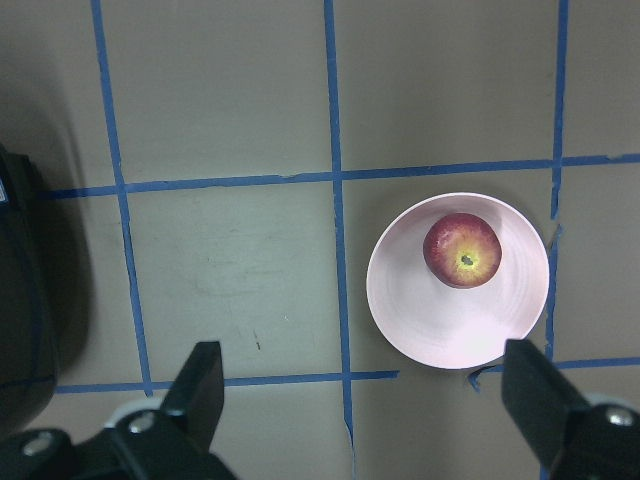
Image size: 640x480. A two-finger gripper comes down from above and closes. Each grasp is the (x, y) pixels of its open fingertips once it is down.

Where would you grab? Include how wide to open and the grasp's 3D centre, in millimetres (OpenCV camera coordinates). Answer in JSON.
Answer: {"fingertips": [[431, 282], [488, 214]], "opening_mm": 90, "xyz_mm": [134, 11, 476]}

